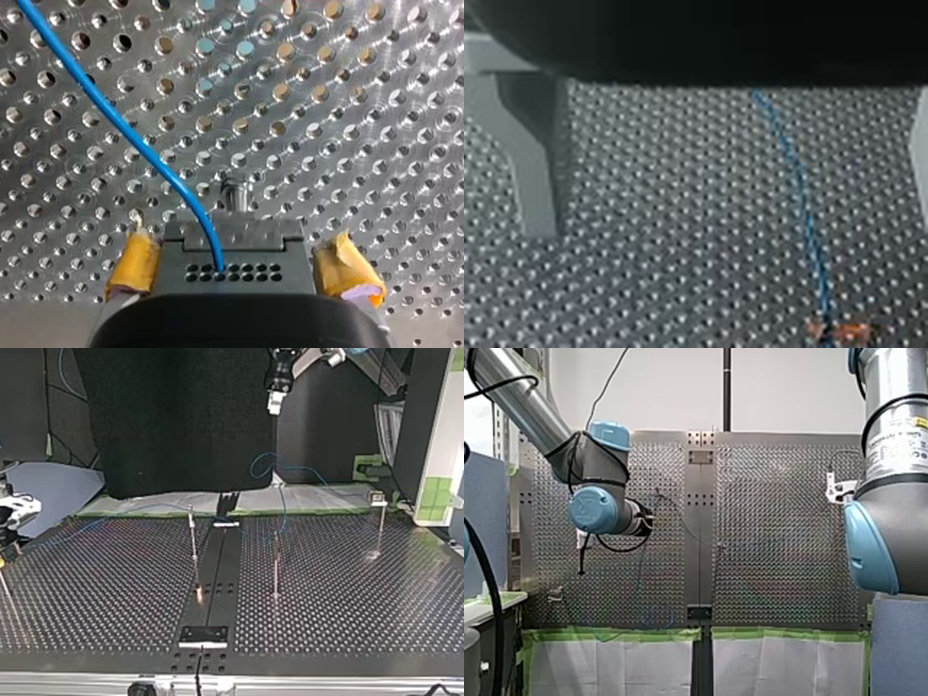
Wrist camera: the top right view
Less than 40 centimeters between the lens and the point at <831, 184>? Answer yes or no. no
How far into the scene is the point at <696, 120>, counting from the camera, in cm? around 92.1 centimeters
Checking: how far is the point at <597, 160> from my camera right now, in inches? around 33.7 inches
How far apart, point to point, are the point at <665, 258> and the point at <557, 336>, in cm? around 11.3 centimeters
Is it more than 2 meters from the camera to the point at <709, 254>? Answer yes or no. no
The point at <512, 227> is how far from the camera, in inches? around 30.7 inches
